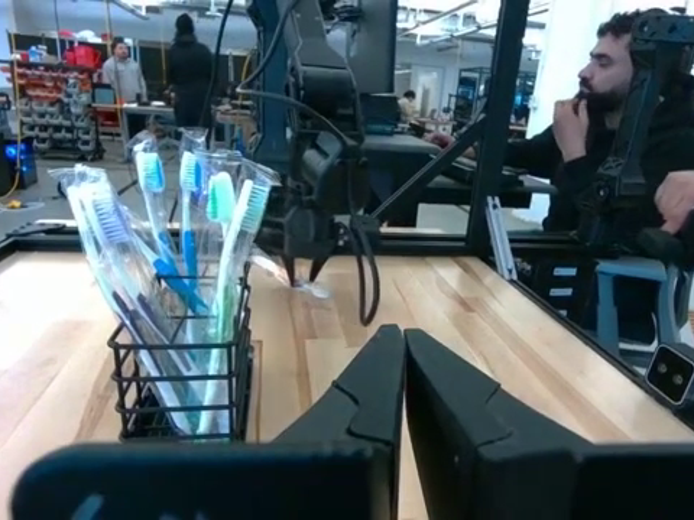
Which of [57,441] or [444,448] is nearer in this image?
[444,448]

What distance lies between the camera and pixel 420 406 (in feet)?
0.285

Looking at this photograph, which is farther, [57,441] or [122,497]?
[57,441]

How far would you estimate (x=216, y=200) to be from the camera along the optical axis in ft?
1.035

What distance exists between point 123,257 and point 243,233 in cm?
7.4

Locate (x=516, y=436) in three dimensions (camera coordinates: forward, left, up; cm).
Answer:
(5.8, -2.2, -2.2)

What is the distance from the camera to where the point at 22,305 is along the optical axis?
53.5 cm

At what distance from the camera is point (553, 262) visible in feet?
2.786

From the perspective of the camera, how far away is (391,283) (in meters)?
0.674

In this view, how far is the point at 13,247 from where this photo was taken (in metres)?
0.679

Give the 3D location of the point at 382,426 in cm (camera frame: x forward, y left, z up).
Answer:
(6.2, -0.5, -2.2)

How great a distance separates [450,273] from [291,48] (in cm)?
40.1

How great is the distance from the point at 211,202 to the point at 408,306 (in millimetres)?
353

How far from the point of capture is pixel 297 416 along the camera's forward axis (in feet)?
1.284

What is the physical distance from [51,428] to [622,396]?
50.4cm

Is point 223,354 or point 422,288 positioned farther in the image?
point 422,288

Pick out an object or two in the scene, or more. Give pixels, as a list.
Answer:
- person (674,148)

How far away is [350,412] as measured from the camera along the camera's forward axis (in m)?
0.066
